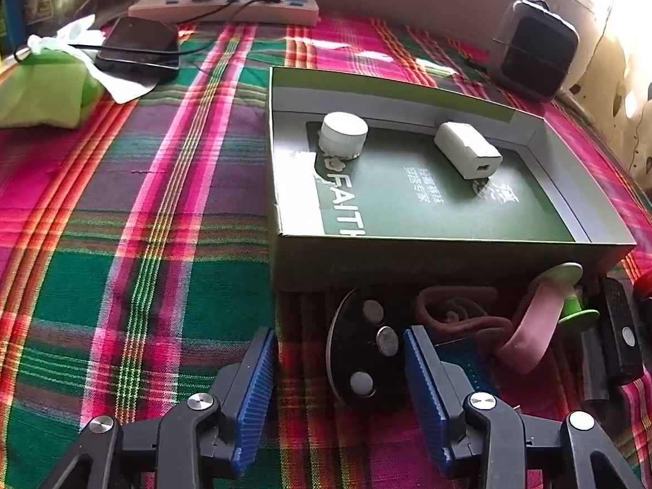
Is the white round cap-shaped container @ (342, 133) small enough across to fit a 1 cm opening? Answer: No
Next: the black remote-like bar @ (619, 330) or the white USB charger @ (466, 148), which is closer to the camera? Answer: The black remote-like bar
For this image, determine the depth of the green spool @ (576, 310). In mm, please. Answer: Approximately 138 mm
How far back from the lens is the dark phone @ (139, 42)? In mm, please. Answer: Approximately 230 mm
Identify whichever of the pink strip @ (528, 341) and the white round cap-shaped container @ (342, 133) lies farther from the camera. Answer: The white round cap-shaped container
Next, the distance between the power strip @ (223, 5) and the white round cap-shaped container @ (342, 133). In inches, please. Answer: Approximately 12.2 in
